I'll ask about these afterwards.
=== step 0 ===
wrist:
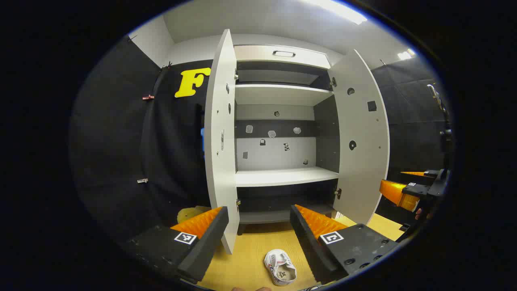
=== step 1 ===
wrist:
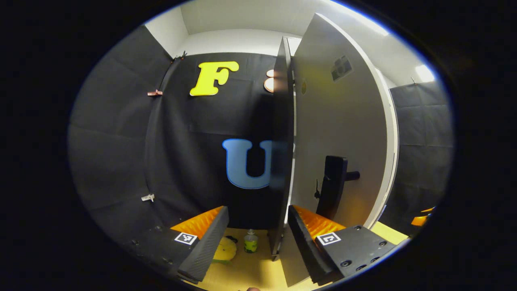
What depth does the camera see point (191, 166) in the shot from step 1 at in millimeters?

649

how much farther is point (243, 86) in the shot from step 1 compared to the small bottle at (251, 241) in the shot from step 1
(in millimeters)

229

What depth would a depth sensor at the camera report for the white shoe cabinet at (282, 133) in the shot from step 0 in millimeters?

766

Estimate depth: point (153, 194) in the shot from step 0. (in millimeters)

722

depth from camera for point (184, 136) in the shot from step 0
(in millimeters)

803

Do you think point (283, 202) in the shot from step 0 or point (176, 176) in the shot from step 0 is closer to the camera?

point (283, 202) in the shot from step 0

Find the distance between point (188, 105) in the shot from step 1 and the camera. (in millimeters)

658

